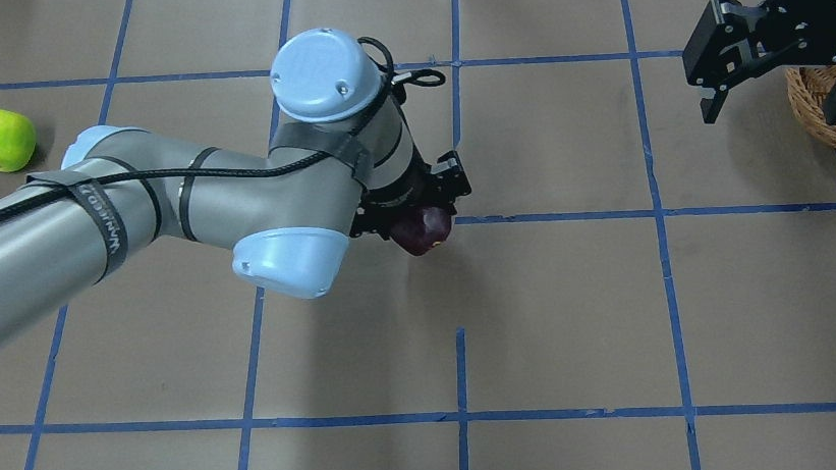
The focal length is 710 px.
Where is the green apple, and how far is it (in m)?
(3, 141), 0.900 m
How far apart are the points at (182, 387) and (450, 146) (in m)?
0.440
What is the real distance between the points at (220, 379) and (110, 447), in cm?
13.7
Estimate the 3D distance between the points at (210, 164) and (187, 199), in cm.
3.0
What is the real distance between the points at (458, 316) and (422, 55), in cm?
38.2
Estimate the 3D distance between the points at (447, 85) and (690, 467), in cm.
55.6
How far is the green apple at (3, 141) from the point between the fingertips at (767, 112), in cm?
87.9
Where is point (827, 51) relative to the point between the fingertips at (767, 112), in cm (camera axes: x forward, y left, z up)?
-7.5, -0.6, 2.8
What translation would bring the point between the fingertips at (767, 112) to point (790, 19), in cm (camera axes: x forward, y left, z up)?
-9.5, 2.9, 4.2
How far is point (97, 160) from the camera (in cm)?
50.0
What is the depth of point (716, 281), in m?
0.833
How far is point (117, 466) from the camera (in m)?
0.781
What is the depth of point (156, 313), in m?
0.859
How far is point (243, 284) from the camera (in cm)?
86.7
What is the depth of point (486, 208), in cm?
88.9
